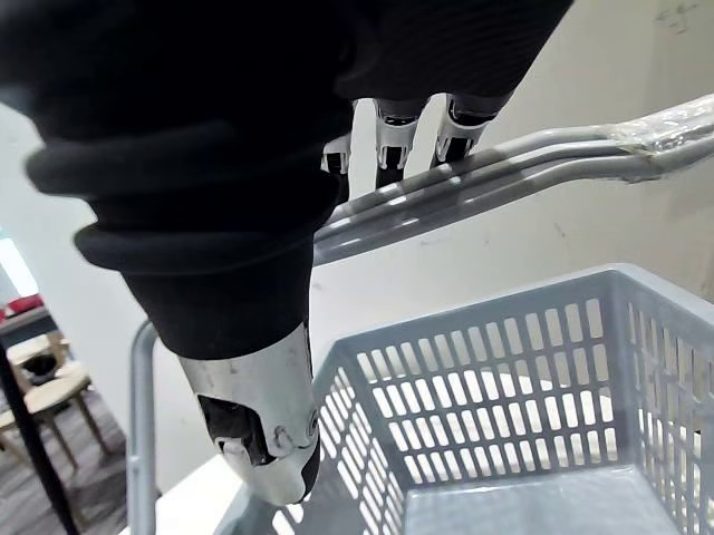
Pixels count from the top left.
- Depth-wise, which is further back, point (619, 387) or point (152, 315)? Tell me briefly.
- Point (619, 387) is the more distant one.
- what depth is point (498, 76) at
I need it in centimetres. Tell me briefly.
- Depth: 7.6 centimetres.
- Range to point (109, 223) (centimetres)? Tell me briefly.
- 6.3 centimetres.
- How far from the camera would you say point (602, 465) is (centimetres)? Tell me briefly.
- Roughly 30.4 centimetres.
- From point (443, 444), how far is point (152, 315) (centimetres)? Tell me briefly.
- They're about 33.4 centimetres apart.
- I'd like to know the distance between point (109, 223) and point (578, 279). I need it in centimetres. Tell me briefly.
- They're about 31.4 centimetres apart.
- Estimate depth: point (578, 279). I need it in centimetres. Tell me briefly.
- Somewhere near 27.3 centimetres.
